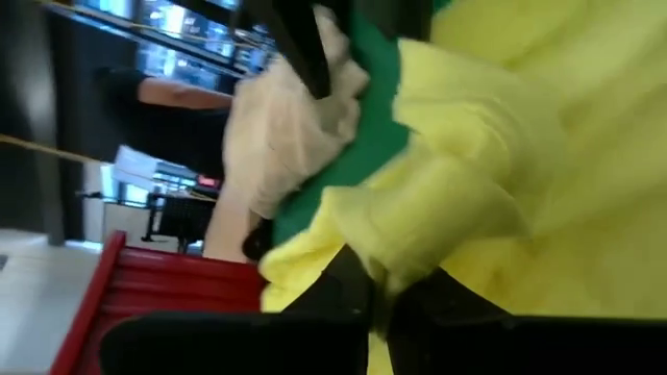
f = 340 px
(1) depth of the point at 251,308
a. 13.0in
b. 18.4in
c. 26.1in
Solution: b
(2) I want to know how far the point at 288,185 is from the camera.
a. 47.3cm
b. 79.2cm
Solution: a
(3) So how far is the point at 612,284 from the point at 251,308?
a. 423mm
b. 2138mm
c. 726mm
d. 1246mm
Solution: a
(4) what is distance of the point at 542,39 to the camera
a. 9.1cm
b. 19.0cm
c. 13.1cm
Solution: b
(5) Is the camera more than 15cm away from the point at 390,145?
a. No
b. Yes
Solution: b
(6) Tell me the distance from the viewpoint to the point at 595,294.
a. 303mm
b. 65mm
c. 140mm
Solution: c
